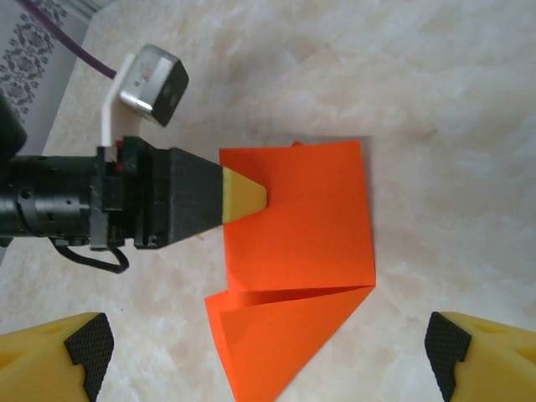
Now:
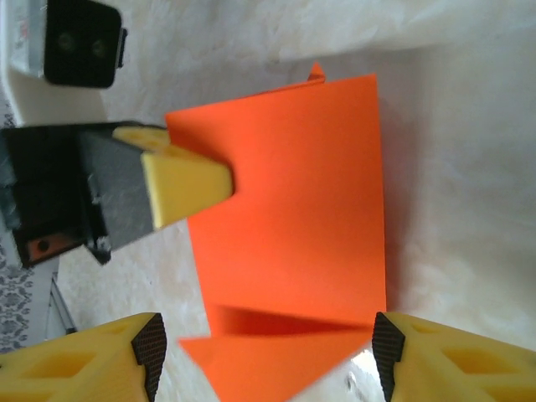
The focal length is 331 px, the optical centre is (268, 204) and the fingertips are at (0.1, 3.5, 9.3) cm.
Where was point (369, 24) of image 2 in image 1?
[315, 119]
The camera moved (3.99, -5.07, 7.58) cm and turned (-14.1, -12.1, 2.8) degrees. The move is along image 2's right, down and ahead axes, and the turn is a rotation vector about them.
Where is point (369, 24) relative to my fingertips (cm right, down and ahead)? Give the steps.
Match in image 1: (315, 119)
Lens distortion: small
With the camera's turn undone = (315, 119) rotated by (14.1, 12.1, -2.8) degrees = (392, 11)
Shift in x = 392 − 369 = 23 px
Pixels from centre = 392 − 268 = 124 px
Depth = (focal length × move right − pixels from centre × move ahead) ÷ shift = (331 × 3.99 − 124 × 7.58) ÷ 23 = (1320.69 − 939.92) ÷ 23 = 380.77 ÷ 23 = 16.6 cm
Right of the camera = (x − centre x) × depth ÷ focal length = (369 − 268) × 16.6 ÷ 331 = 5.1 cm
Down from the camera = (y − centre y) × depth ÷ focal length = (24 − 204) × 16.6 ÷ 331 = -9.0 cm
From the fingertips = (right, down, depth) − fingertips = (5.1, -9.0, 16.6) − (0.1, 3.5, 9.3) = (5.0, -12.5, 7.3) cm
Would the fingertips close on that exact spot? no
